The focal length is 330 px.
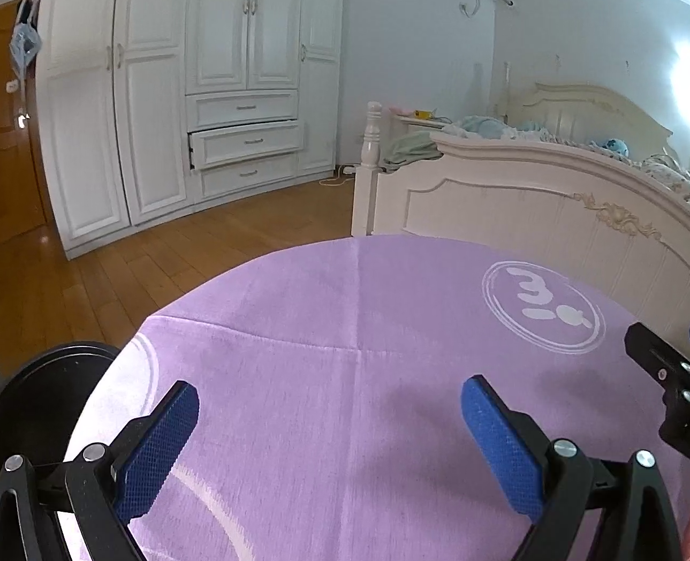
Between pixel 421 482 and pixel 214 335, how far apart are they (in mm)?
176

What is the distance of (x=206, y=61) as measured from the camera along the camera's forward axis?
1.536 meters

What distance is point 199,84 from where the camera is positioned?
1579 millimetres

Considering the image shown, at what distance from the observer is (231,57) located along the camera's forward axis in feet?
5.376

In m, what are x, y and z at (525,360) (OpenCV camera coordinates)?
(0.152, 0.066, 0.242)

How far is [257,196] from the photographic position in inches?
86.86

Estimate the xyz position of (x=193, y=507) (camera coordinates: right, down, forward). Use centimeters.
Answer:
(-7.6, 11.6, 12.6)

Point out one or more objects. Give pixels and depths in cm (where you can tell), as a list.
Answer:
- black bin [36,415]
- purple cloth [347,415]: 19.3 cm

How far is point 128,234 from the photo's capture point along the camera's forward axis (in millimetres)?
1628

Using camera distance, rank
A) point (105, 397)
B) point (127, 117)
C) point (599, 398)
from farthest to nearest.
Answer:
point (127, 117), point (599, 398), point (105, 397)

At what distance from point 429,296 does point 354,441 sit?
0.170 m

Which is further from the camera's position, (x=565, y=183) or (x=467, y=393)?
(x=565, y=183)

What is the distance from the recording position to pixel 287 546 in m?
0.118

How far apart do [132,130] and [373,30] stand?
6.851 ft

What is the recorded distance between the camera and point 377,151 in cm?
121.6

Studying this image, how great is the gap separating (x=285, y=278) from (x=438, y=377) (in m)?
0.167

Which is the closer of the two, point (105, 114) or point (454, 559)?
point (454, 559)

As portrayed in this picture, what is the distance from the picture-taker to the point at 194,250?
1504 mm
